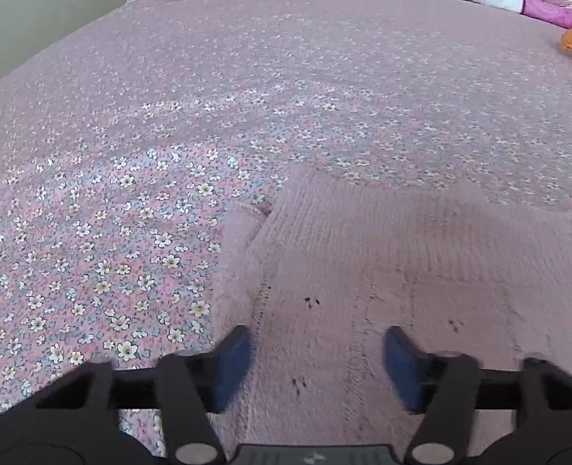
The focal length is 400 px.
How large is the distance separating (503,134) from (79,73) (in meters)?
0.574

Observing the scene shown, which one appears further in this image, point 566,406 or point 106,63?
point 106,63

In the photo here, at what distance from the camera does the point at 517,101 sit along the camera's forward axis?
398 millimetres

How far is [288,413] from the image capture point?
176mm

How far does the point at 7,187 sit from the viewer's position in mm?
329

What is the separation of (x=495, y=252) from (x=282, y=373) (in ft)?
0.528

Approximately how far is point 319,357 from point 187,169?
19.2 cm

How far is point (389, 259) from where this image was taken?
0.794 ft

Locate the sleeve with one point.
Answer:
(236, 249)

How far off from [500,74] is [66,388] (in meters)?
0.562

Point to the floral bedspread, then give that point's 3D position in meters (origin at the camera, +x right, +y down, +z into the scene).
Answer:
(102, 174), at (-0.161, -0.051, 0.321)

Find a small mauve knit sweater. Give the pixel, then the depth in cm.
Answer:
(423, 270), 23.5 cm

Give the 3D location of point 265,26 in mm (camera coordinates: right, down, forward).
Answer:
(-38, -329, 580)

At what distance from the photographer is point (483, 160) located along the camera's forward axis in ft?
1.042

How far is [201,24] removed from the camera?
61.6cm

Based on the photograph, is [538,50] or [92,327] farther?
[538,50]

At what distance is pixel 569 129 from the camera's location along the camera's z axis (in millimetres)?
357

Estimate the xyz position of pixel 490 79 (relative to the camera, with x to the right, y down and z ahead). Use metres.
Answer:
(0.258, -0.199, 0.438)

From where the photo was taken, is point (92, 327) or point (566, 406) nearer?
point (566, 406)

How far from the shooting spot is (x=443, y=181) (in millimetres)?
299
